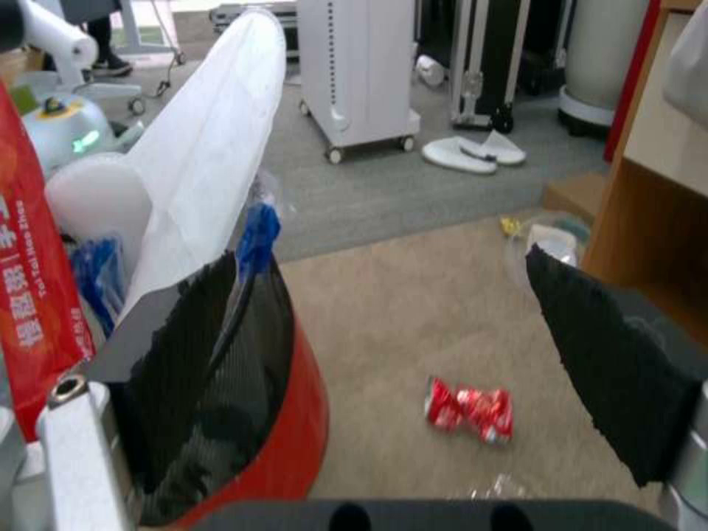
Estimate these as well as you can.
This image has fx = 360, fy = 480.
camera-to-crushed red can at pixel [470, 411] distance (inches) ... 21.5
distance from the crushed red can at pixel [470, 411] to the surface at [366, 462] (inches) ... 6.7
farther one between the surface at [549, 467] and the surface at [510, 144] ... surface at [510, 144]
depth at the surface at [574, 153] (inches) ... 51.9
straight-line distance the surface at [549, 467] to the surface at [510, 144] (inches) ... 37.5
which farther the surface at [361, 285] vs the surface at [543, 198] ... surface at [543, 198]
